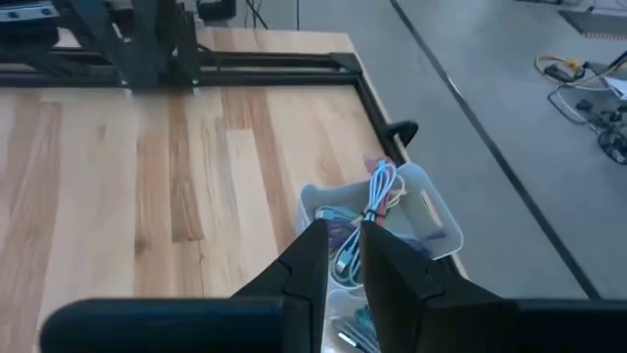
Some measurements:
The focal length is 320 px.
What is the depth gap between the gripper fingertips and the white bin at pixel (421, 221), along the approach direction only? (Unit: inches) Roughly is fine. 13 in or so.
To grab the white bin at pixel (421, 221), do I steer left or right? Right, as far as I can tell.
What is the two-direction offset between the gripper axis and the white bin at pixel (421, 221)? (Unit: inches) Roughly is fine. It's 6 in to the right and 7 in down in the gripper's frame.
